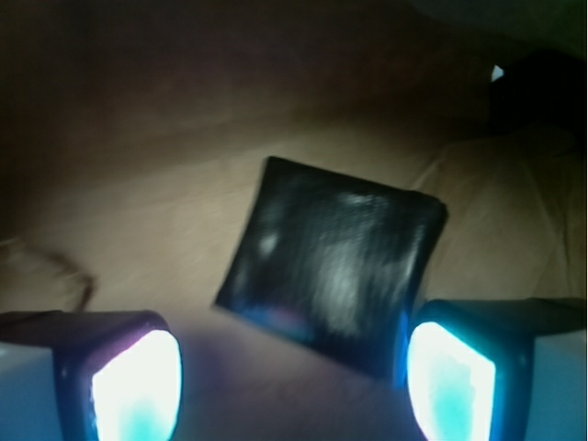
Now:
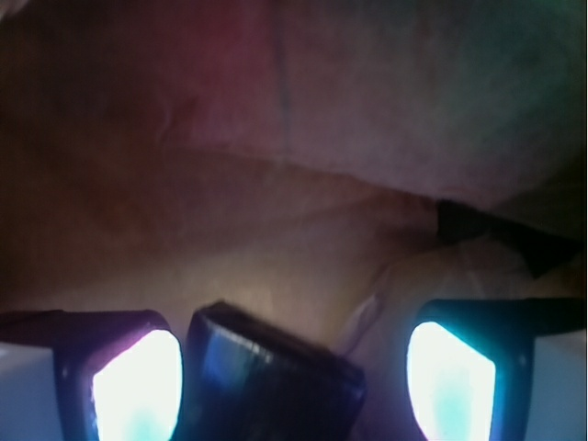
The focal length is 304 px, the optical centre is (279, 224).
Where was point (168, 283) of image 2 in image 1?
[213, 173]
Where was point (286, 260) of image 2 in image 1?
[333, 150]
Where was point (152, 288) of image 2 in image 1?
[196, 178]
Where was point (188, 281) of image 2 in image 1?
[233, 171]
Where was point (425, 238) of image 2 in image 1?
[476, 128]
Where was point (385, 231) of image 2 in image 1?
[435, 121]
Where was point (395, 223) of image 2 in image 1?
[445, 113]
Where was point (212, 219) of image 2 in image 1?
[259, 103]
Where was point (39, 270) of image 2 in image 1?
[77, 160]
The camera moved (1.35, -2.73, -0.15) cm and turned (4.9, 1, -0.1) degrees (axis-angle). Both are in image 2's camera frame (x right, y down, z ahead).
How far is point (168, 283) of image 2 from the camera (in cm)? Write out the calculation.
In image 1: (213, 173)
Lens distortion: small
Without the rotation = (213, 173) rotated by (-4.9, -1, 0.1) degrees = (208, 199)
Parallax in y = 199 - 283 = -84 px
Pixels from centre = 199 - 224 = -25 px
Depth = (focal length × move down - pixels from centre × move ahead) / parallax = (304 × (-2.73) - (-25) × (-0.15)) / (-84) = (-829.92 - 3.75) / (-84) = -833.67 / (-84) = 9.9 cm
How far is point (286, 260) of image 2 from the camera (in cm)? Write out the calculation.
In image 1: (333, 150)
Lens distortion: small
Without the rotation = (333, 150) rotated by (-4.9, -1, 0.1) degrees = (327, 177)
Parallax in y = 177 - 260 = -83 px
Pixels from centre = 177 - 224 = -47 px
Depth = (focal length × move down - pixels from centre × move ahead) / parallax = (304 × (-2.73) - (-47) × (-0.15)) / (-83) = (-829.92 - 7.05) / (-83) = -836.97 / (-83) = 10.1 cm
